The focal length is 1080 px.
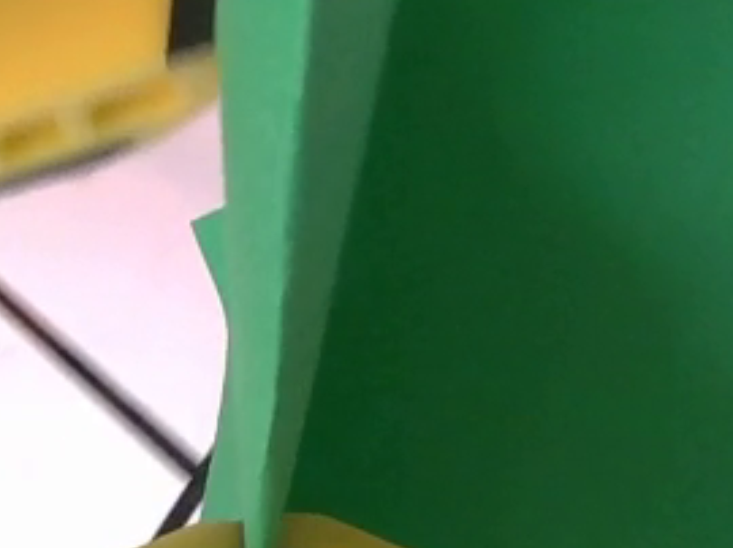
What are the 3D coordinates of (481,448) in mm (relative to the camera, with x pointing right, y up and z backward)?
(12, -19, -123)

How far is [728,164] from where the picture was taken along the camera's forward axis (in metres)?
0.128

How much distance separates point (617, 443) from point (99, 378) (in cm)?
10.2

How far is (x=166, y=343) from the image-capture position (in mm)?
189

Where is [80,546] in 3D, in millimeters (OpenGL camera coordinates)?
(-49, -47, -184)

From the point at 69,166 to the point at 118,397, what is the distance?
0.244 ft

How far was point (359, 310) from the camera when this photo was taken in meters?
0.123

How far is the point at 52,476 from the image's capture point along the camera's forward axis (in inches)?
7.51

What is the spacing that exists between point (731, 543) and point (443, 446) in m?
0.037

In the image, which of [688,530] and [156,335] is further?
[156,335]

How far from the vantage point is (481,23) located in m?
0.130

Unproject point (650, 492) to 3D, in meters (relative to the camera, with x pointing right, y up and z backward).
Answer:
(0.032, -0.024, -0.128)

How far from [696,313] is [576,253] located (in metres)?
0.015

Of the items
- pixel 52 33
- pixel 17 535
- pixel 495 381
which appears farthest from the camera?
pixel 17 535

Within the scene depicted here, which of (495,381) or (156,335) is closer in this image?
(495,381)

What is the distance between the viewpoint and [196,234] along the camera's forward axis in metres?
0.193

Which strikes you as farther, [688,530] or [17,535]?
[17,535]

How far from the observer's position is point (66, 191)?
209mm

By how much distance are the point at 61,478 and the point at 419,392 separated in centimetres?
9.3

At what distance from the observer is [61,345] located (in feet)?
0.652

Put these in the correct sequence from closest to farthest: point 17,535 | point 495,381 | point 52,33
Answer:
point 52,33 < point 495,381 < point 17,535

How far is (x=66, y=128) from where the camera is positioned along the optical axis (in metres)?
0.113

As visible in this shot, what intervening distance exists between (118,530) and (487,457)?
0.276 ft
